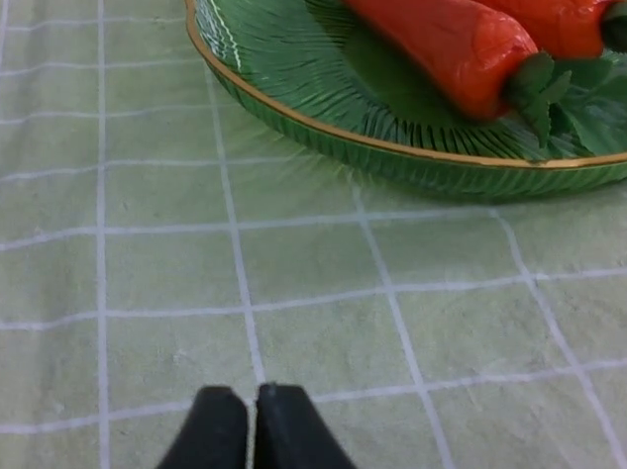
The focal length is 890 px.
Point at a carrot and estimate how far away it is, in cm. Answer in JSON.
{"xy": [464, 40], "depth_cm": 34.8}
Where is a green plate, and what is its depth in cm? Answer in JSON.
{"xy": [314, 74], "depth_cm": 39.8}
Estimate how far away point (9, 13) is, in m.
0.442
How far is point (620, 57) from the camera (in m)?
0.401
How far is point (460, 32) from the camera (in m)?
0.351
